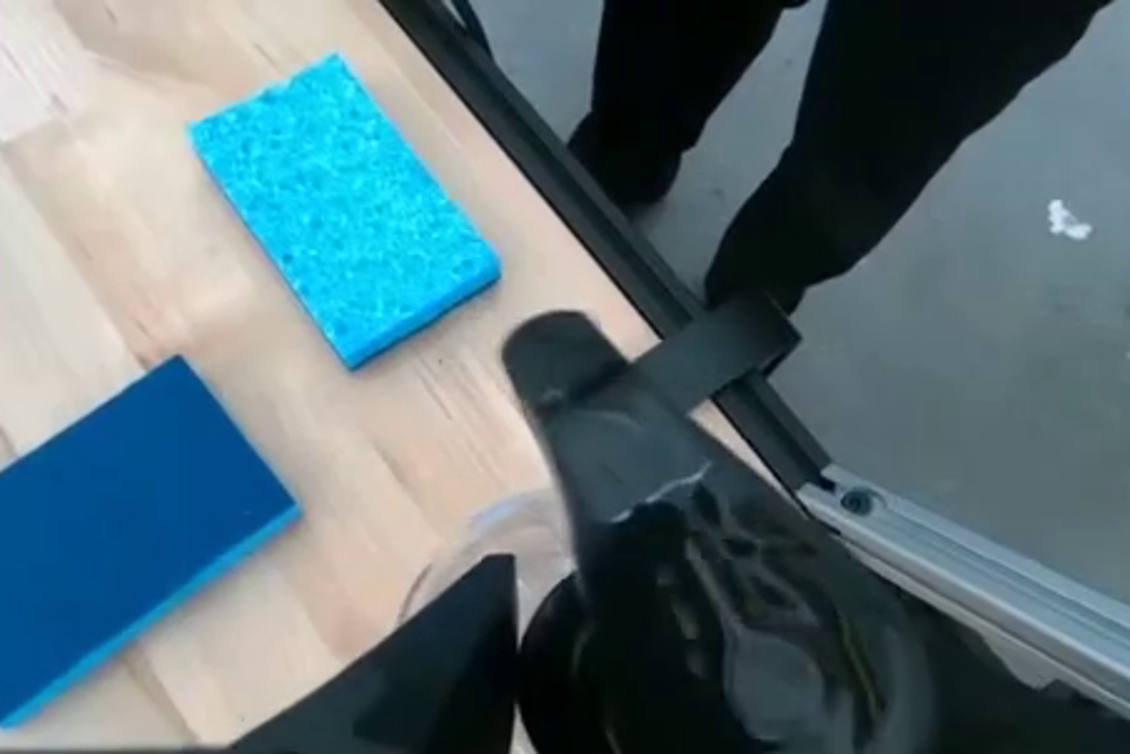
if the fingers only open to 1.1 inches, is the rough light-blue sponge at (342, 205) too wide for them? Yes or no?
Yes
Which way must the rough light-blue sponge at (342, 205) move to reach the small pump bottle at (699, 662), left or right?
Right
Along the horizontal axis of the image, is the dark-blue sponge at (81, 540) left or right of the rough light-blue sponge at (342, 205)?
Left
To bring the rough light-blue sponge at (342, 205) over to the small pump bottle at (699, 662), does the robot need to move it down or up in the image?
Down
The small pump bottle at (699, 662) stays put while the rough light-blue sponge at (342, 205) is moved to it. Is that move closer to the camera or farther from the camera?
Closer
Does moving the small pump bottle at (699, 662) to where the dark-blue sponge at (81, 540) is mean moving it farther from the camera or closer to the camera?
Farther
